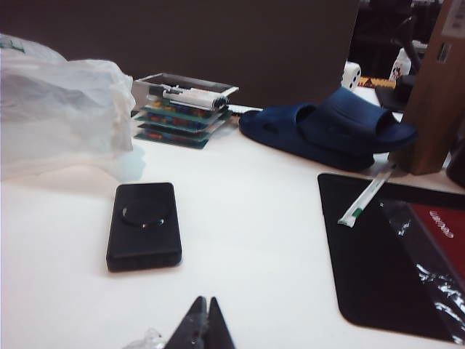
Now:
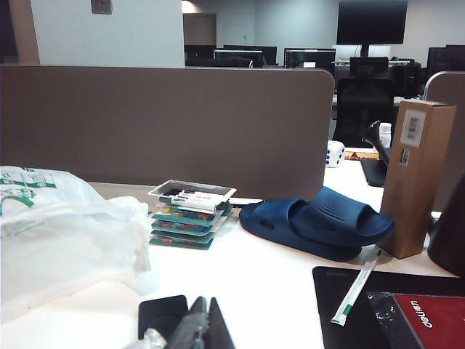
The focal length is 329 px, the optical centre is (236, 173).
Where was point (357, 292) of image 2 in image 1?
[369, 198]
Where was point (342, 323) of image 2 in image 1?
[350, 225]
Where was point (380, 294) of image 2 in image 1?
[394, 202]
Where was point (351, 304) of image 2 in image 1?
[361, 208]
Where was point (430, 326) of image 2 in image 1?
[451, 236]
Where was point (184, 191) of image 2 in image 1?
[178, 86]
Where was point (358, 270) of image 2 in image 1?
[369, 180]
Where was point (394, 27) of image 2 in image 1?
out of view
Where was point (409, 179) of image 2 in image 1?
[445, 80]
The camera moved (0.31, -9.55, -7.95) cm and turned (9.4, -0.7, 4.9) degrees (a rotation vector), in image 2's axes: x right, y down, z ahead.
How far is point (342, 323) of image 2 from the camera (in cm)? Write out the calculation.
Same point in image 1: (350, 225)
Lens distortion: small
Corrected for the turn = (350, 225) rotated by (-9.4, 0.7, -4.9) degrees = (366, 272)
Parallax in y = 272 - 323 = -51 px
Pixels from centre = 272 - 173 = 99 px
Depth = (focal length * move down - pixels from centre * move ahead) / parallax = (329 * (-9.55) - 99 * (-7.95)) / (-51) = (-3141.95 - (-787.05)) / (-51) = -2354.9 / (-51) = 46.2 cm
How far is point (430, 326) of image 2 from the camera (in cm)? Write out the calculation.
Same point in image 1: (451, 236)
Lens distortion: small
Corrected for the turn = (451, 236) rotated by (-9.4, 0.7, -4.9) degrees = (473, 275)
Parallax in y = 275 - 326 = -51 px
Pixels from centre = 275 - 173 = 102 px
Depth = (focal length * move down - pixels from centre * move ahead) / parallax = (329 * (-9.55) - 102 * (-7.95)) / (-51) = (-3141.95 - (-810.9)) / (-51) = -2331.05 / (-51) = 45.7 cm
